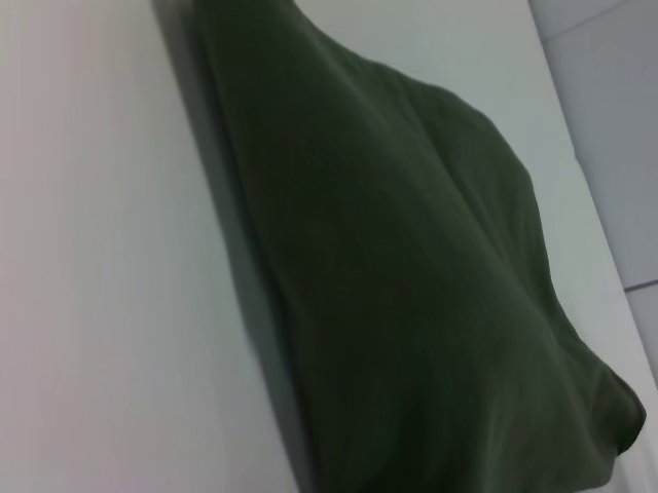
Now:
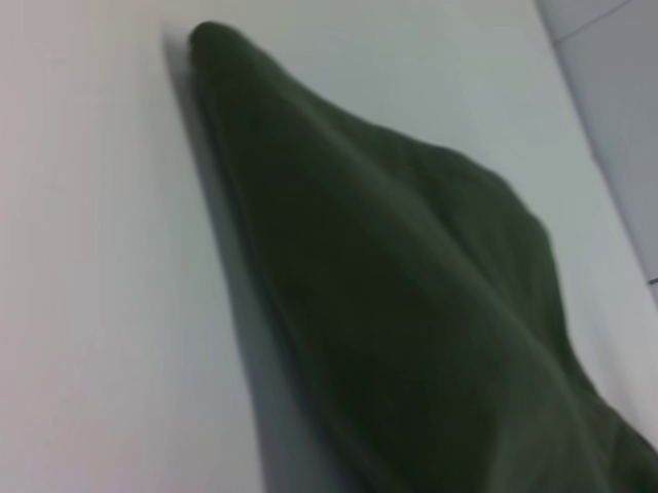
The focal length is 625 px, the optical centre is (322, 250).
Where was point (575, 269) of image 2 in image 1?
[555, 267]
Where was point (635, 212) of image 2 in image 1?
[617, 217]
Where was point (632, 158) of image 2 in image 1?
[618, 162]
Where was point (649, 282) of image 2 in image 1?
[625, 290]
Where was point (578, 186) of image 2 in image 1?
[562, 183]
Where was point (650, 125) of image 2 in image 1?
[639, 130]
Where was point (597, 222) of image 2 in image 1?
[579, 223]
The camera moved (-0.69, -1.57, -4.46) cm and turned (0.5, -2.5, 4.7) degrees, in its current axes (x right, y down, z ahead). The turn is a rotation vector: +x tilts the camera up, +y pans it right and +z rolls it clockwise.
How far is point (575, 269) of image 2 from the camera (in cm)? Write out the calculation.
In image 1: (555, 267)
Lens distortion: small
Corrected for the turn = (555, 267) rotated by (-0.5, 2.5, -4.7) degrees = (587, 252)
Disparity in y = 252 - 269 = -17 px
Pixels from centre = 252 - 250 = 2 px
Depth = (focal length * move down - pixels from centre * move ahead) / disparity = (625 * (-1.57) - 2 * (-4.46)) / (-17) = (-981.25 - (-8.92)) / (-17) = -972.33 / (-17) = 57.2 cm
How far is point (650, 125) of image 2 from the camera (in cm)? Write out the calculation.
In image 1: (639, 130)
Lens distortion: small
Corrected for the turn = (639, 130) rotated by (-0.5, 2.5, -4.7) degrees = (662, 106)
Disparity in y = 106 - 125 = -19 px
Pixels from centre = 106 - 250 = -144 px
Depth = (focal length * move down - pixels from centre * move ahead) / disparity = (625 * (-1.57) - (-144) * (-4.46)) / (-19) = (-981.25 - 642.24) / (-19) = -1623.49 / (-19) = 85.4 cm
